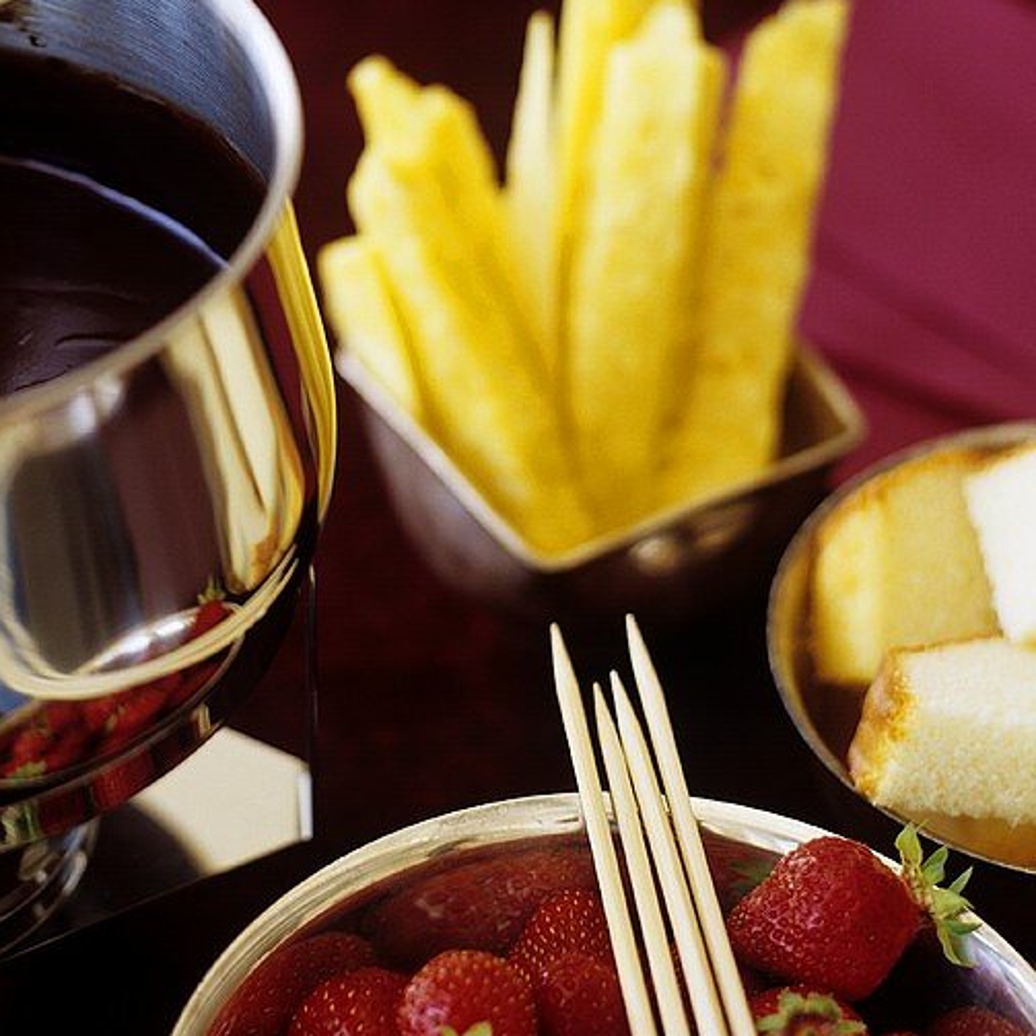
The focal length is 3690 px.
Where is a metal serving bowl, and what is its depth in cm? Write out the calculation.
Position in the image: (631, 555)
Edges: (404, 528), (816, 501)
Span in pixels = sqrt((816 - 404)**2 + (528 - 501)**2) = 413 px
Actual span ~ 7.6 cm
Depth = focal length * actual span / span in pixels = 3690 * 7.6 / 413 = 67.9 cm
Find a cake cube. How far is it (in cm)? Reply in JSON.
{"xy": [985, 736], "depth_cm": 61.4}
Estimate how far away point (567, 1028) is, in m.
0.575
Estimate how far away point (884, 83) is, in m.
0.856
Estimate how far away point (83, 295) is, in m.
0.615
